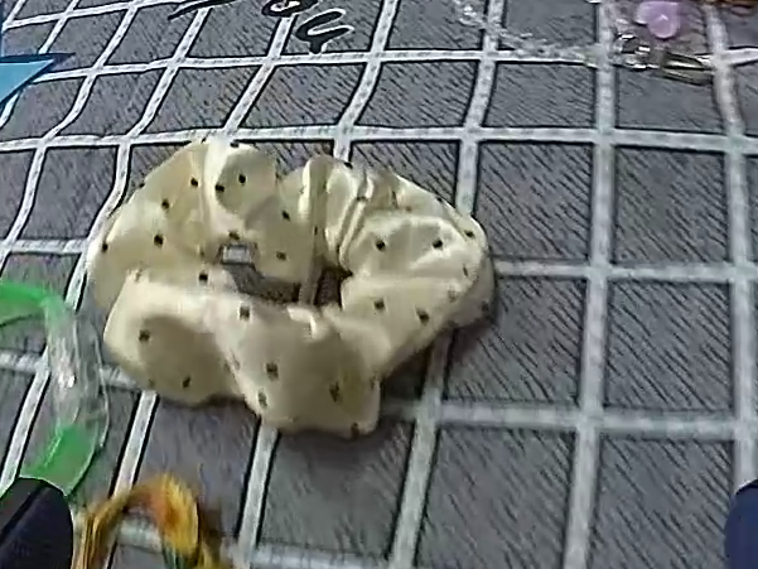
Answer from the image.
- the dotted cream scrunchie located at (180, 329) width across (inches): 3
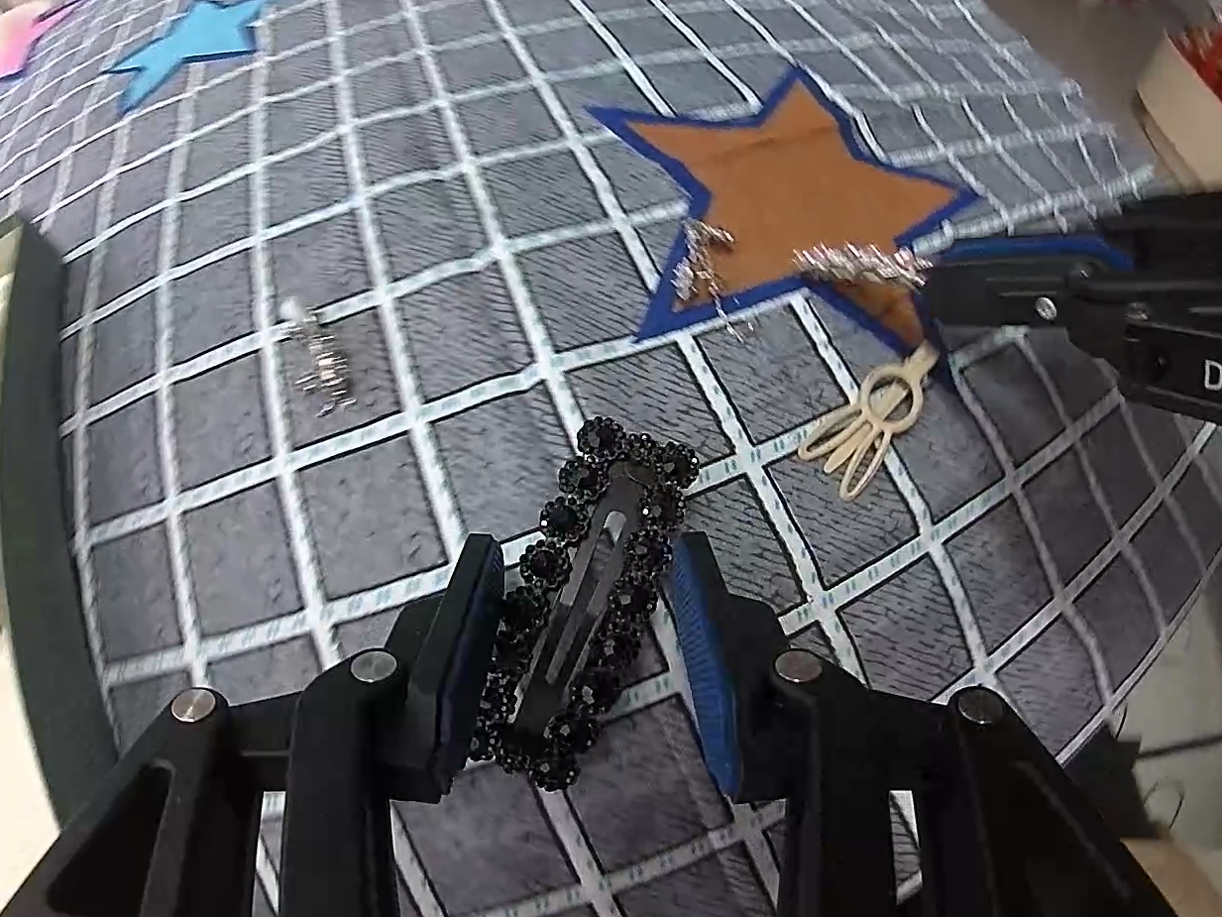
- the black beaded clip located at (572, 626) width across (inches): 1
